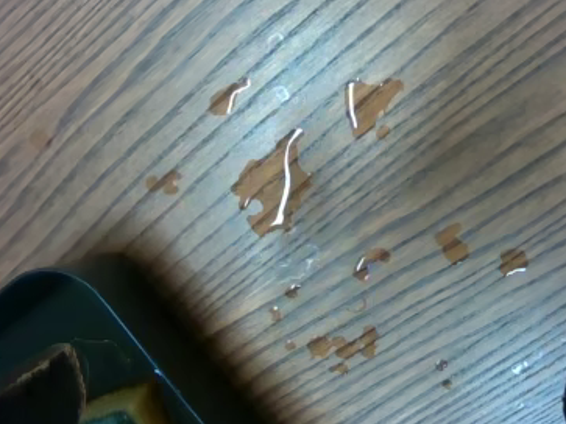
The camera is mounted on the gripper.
The depth of the surface at x=541, y=28 is eighteen centimetres.
The surface at x=544, y=275 lies at roughly twenty centimetres from the camera.
In camera coordinates, the surface at x=175, y=320 has a depth of twenty-four centimetres.
